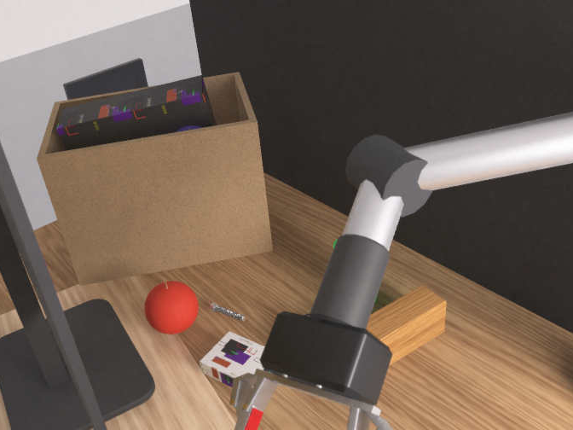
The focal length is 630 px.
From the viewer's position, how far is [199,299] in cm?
89.7

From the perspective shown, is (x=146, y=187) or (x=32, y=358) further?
(x=146, y=187)

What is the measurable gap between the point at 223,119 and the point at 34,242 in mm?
695

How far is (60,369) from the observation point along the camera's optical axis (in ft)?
2.49

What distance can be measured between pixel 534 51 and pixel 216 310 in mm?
504

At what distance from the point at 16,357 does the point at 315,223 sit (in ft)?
1.61

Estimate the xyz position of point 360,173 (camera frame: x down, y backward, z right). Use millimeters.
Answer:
(-36, -561, 65)

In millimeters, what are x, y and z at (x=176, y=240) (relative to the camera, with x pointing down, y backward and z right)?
(38, -935, -164)

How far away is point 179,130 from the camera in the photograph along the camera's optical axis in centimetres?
91.1

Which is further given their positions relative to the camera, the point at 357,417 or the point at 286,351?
the point at 286,351

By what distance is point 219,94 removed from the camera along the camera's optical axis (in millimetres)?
1027

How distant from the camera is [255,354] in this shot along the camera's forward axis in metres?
0.77

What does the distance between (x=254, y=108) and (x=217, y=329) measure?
0.44 metres

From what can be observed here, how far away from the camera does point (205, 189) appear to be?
0.90 meters

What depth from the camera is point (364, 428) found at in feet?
1.53

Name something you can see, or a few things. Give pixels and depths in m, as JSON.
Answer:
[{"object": "block", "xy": [408, 322], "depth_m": 0.753}, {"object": "monitor", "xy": [86, 320], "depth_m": 0.864}, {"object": "bolt", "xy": [225, 311], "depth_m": 0.858}]

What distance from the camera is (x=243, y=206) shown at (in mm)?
926

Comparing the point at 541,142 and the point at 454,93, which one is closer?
the point at 541,142
